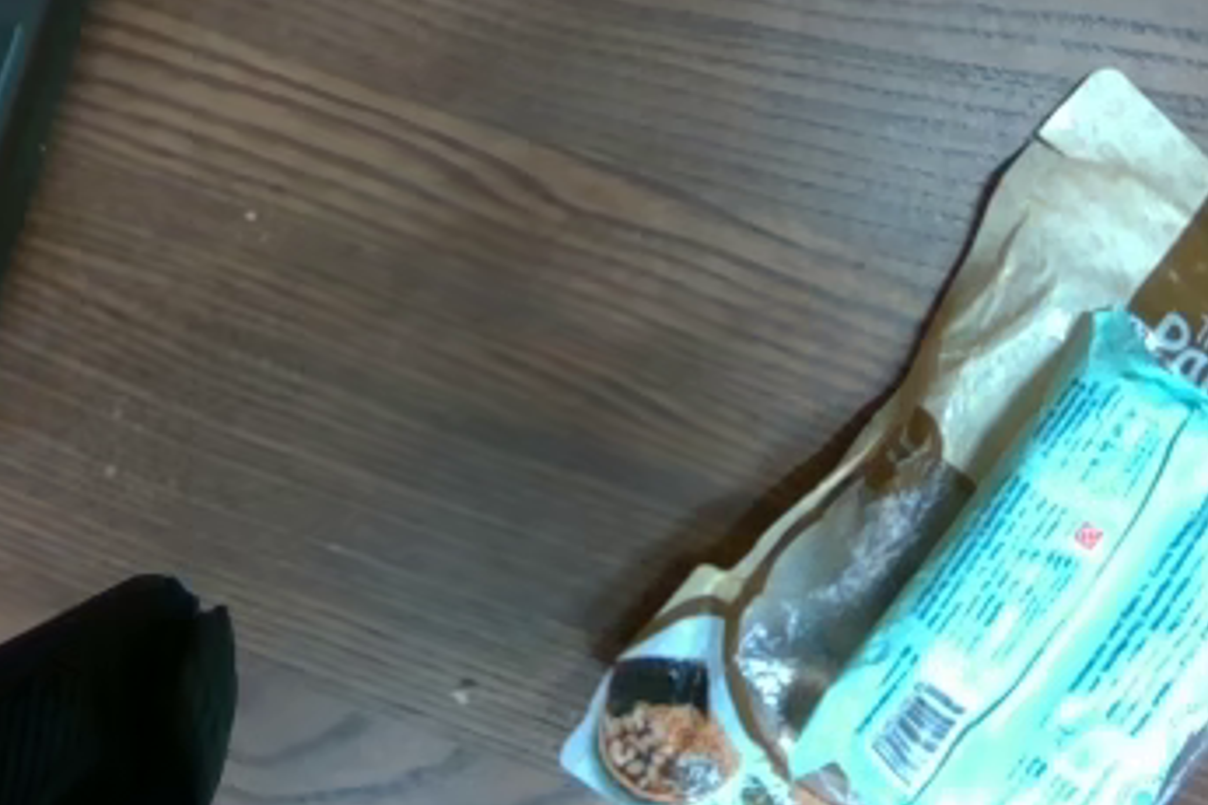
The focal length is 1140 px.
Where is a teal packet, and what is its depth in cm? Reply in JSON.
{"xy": [1122, 575], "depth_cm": 25.2}
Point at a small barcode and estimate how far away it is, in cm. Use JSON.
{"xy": [919, 729], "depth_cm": 25.5}
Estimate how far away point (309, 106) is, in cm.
29.7
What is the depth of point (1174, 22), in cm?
29.8
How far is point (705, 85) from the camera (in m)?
0.298
